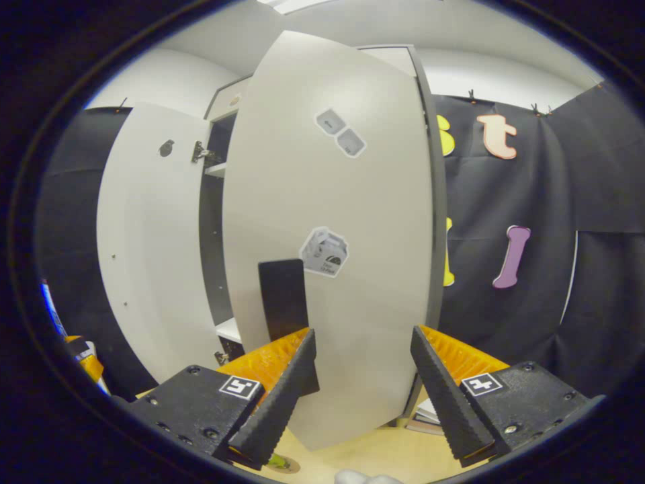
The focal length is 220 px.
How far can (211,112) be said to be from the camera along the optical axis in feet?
1.363

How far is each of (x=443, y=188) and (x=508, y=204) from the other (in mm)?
636

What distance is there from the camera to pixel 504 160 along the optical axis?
56.5 cm

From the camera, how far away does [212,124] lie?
429mm

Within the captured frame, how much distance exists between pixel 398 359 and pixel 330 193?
0.954 ft

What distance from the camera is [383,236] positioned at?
0.256 metres

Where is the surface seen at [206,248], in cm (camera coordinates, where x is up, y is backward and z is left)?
(-1.6, -47.3, 28.7)

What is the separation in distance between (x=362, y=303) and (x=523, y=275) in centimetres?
78.6

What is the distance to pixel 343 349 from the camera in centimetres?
26.8

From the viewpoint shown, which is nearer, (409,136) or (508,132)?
(409,136)

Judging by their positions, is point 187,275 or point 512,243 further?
point 512,243

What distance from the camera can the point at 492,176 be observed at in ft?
1.968

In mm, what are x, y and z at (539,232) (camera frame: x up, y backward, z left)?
(53, -510, -830)

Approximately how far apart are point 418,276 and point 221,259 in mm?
473

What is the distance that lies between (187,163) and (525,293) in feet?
4.000

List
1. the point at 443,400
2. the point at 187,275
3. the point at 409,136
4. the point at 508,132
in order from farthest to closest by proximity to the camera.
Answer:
the point at 508,132 > the point at 187,275 > the point at 409,136 > the point at 443,400

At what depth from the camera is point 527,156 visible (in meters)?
0.502

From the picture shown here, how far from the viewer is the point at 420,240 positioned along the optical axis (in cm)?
25.5

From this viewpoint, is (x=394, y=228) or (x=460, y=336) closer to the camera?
(x=394, y=228)

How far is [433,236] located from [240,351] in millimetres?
604

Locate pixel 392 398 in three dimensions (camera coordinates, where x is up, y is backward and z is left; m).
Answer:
(-0.327, -0.279, -0.112)

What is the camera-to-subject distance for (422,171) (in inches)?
9.74

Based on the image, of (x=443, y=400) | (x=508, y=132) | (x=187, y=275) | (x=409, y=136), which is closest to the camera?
(x=443, y=400)
